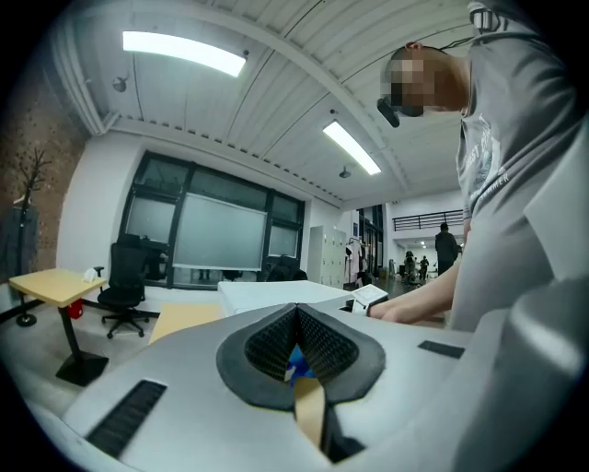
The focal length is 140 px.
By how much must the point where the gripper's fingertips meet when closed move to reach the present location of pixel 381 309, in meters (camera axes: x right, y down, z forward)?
(0.158, 0.089, 0.119)

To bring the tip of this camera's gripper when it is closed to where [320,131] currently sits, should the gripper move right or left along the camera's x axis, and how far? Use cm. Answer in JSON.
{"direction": "right", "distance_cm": 34.8}

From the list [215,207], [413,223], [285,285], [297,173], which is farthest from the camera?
[413,223]

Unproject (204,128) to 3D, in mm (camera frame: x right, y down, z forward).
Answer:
(-1464, -1727, 1651)

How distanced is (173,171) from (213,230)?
4.486 ft

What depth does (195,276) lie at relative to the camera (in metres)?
2.156

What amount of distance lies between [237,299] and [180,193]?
2602 mm

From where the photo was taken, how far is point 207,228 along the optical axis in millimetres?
2302

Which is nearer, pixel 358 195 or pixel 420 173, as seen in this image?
pixel 420 173

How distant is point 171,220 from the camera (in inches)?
74.09

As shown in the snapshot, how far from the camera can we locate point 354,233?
4.675m

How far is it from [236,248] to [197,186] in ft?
4.679

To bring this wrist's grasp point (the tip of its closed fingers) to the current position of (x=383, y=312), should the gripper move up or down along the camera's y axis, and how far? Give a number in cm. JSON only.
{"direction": "down", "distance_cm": 9.2}

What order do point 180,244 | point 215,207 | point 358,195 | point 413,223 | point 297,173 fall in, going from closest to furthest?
point 180,244, point 215,207, point 297,173, point 358,195, point 413,223

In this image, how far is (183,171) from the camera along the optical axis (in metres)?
2.035

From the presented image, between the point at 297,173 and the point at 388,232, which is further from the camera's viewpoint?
the point at 388,232

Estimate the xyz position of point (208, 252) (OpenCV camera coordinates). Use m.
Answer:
(-1.608, 0.285, 2.290)

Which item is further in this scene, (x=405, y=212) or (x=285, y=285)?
(x=405, y=212)

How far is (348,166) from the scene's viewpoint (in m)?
2.285

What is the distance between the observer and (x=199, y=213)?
7.267ft

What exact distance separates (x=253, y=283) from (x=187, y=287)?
236.4 cm

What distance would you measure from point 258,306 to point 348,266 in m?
4.087

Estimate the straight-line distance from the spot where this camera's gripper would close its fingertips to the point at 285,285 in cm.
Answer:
51.2

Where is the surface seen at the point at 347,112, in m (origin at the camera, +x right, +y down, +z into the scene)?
(0.643, -1.575, 1.350)

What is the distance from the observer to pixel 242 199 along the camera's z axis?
2808mm

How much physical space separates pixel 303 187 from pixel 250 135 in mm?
1662

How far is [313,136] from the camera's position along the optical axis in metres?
1.868
